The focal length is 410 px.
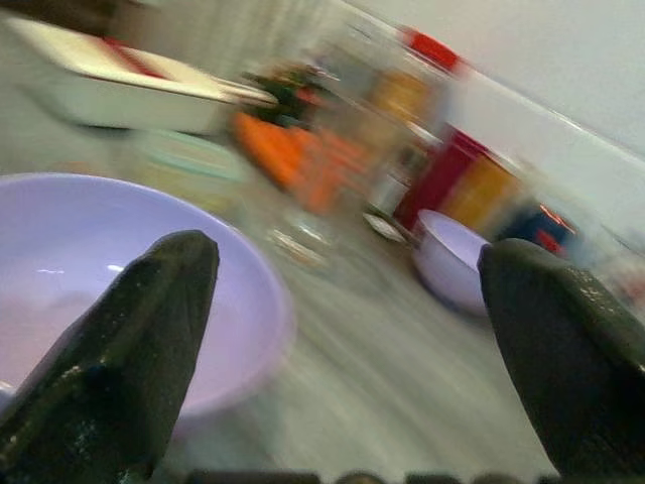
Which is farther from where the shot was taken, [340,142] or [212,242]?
[340,142]

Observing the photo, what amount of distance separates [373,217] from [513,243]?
42.9cm

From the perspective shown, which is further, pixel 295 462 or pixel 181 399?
pixel 295 462

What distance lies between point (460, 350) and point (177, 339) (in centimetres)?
32.4

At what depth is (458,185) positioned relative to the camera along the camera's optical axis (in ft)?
1.72

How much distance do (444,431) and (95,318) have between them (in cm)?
25.3

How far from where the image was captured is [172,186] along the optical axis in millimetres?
311

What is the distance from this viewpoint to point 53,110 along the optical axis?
1.195 ft

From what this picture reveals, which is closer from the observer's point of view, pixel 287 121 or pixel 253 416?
pixel 253 416

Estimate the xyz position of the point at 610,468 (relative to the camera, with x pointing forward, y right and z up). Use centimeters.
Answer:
(6.0, 4.3, -3.5)

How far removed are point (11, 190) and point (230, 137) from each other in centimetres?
35.8

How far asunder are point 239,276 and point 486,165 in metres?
0.40

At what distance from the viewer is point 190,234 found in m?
0.09

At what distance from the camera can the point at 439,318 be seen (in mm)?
384

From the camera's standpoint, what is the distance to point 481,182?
50.8 cm

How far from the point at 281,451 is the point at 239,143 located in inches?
15.55

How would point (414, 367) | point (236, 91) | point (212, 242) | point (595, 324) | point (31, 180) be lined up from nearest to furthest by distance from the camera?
1. point (595, 324)
2. point (212, 242)
3. point (31, 180)
4. point (414, 367)
5. point (236, 91)

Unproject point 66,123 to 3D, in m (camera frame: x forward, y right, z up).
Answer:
(0.356, -0.225, 0.099)

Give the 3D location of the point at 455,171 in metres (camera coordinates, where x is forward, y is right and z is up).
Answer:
(0.527, 0.173, 0.083)

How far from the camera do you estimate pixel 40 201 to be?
0.18m

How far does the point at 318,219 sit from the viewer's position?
0.34 meters

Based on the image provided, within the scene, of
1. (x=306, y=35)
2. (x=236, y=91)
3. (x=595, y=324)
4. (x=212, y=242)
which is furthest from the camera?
(x=306, y=35)

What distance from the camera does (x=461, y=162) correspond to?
0.52 metres
